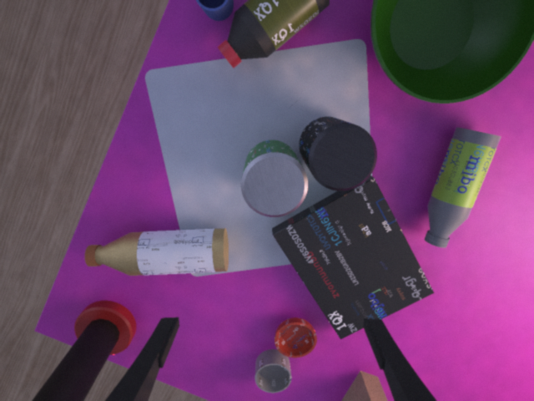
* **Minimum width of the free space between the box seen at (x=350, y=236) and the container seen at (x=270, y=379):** 10 cm
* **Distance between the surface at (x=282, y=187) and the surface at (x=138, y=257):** 22 cm
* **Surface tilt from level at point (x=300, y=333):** 0°
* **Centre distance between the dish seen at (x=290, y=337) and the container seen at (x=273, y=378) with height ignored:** 7 cm
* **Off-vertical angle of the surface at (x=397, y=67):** 44°
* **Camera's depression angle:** 73°
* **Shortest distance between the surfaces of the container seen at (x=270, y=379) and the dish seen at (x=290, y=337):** 1 cm
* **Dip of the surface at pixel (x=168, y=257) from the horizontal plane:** 11°
